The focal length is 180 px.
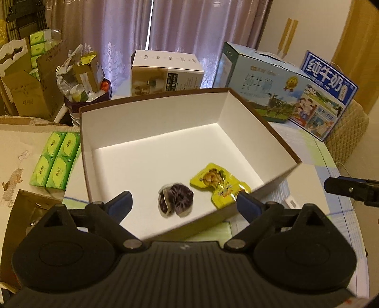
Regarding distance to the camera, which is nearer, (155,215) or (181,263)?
(181,263)

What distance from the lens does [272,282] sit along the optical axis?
38mm

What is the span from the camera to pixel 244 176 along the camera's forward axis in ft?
1.257

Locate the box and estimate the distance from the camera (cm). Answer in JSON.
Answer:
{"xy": [151, 104], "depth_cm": 34.4}

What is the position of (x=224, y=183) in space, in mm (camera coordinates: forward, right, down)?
(340, 78, 66)

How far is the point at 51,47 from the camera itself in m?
0.718

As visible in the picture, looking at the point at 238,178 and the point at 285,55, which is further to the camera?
the point at 285,55

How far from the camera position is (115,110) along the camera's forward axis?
1.022ft

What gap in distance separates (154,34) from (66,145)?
104.3cm

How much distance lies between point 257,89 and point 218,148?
0.693 feet

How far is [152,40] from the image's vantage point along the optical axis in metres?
1.151

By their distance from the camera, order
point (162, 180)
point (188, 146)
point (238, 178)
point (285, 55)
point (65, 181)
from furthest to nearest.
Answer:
point (285, 55), point (65, 181), point (188, 146), point (238, 178), point (162, 180)

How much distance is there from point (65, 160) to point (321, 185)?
83.7cm

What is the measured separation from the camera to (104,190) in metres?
0.304

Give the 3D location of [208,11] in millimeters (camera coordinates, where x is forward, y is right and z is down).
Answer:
(1004, 178, -1037)

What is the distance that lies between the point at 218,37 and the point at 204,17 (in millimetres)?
199

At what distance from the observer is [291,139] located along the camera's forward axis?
1.704 feet

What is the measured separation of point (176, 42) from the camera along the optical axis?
3.898 feet
